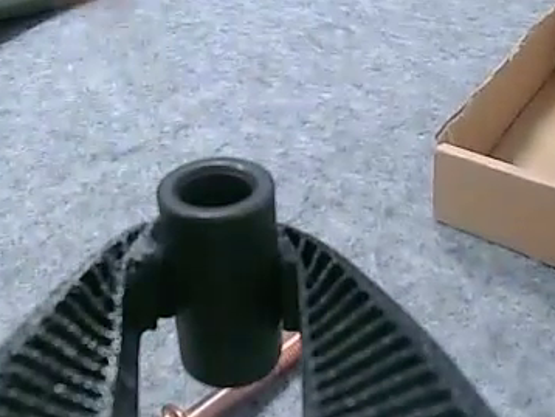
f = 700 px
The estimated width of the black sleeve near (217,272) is 1.8 centimetres.
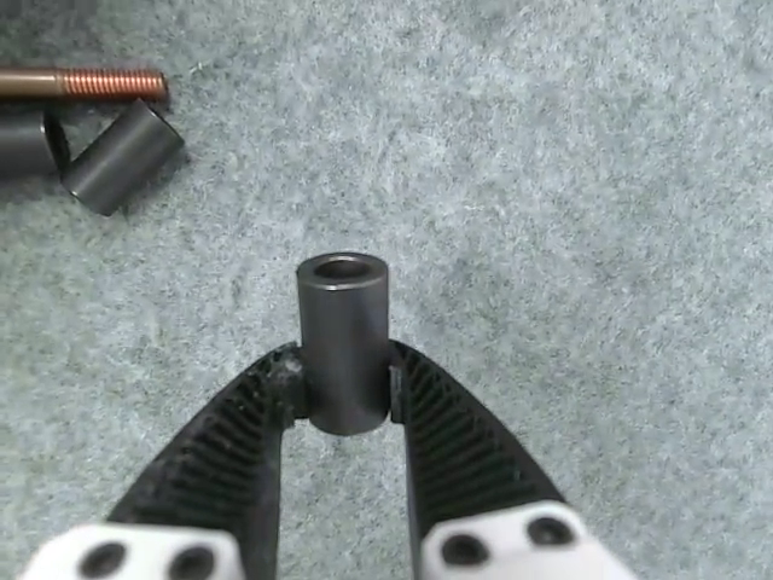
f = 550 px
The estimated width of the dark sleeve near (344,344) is 1.9 centimetres.
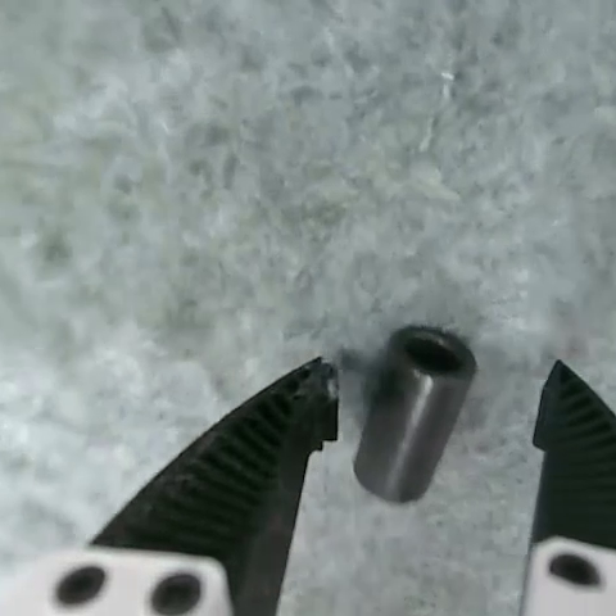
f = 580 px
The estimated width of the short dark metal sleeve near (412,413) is 1.8 centimetres.
